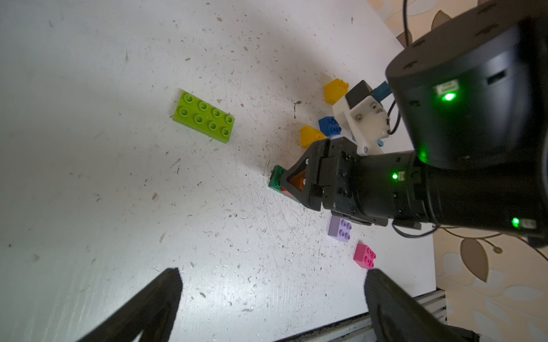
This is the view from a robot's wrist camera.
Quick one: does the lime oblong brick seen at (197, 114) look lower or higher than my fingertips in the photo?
Higher
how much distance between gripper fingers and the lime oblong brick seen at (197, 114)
Roughly 18.1 cm
